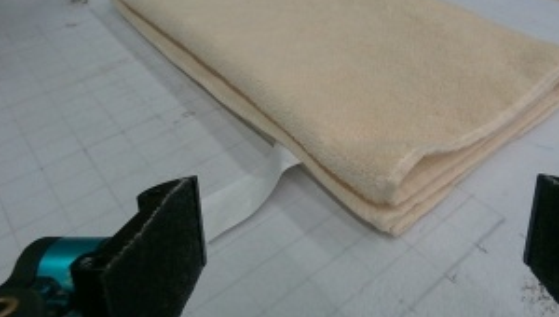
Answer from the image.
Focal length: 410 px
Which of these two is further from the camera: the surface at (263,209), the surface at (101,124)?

The surface at (101,124) is further.

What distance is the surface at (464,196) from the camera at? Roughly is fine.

That's 198 millimeters.

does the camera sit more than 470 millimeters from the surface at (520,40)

No.

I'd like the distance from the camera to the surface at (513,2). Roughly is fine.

I'd estimate 356 millimeters.

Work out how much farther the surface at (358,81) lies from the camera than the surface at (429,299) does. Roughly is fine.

My estimate is 77 millimeters.

